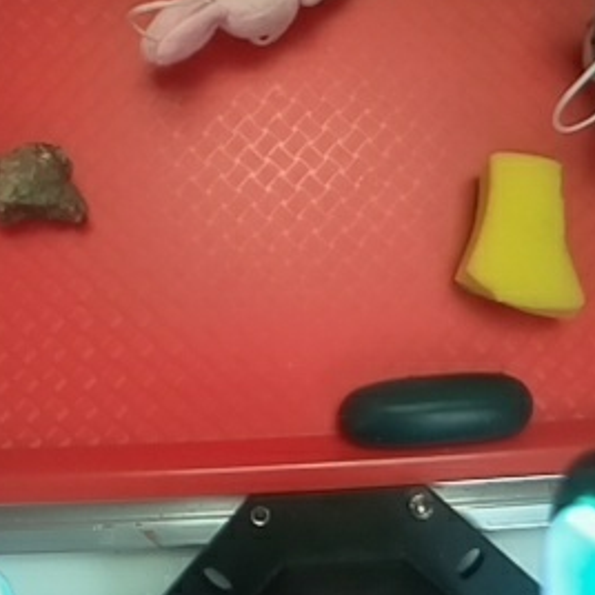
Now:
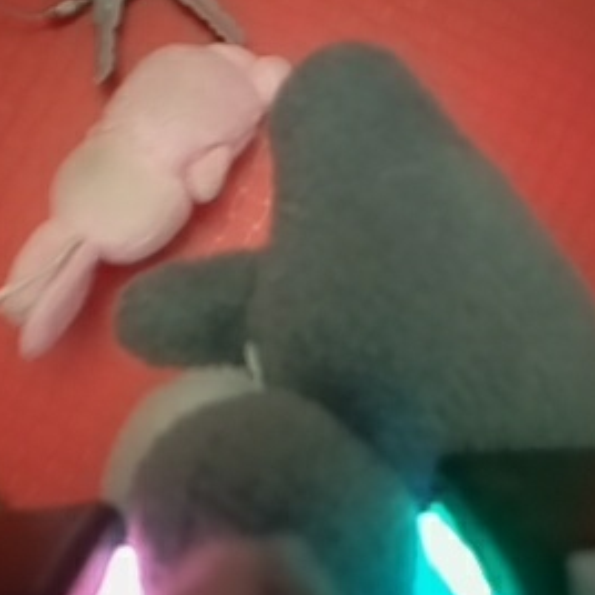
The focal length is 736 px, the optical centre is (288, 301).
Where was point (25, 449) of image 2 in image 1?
[112, 171]
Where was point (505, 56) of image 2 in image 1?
out of view
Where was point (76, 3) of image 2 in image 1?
out of view
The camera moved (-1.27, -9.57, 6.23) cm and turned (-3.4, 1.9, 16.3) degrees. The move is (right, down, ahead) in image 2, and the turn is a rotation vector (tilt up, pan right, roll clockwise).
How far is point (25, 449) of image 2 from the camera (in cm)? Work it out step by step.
Same point in image 1: (112, 171)
Lens distortion: small
Corrected for the turn = (112, 171) rotated by (3.4, -1.9, -16.3) degrees = (48, 184)
Disparity in y = 184 - 449 = -265 px
Pixels from centre = 184 - 301 = -117 px
Depth = (focal length × move down - pixels from centre × move ahead) / disparity = (736 × (-9.57) - (-117) × 6.23) / (-265) = (-7043.52 - (-728.91)) / (-265) = -6314.61 / (-265) = 23.8 cm
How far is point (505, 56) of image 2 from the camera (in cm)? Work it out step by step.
Same point in image 1: out of view, so can't triangulate
Estimated depth ≈ 24.4 cm
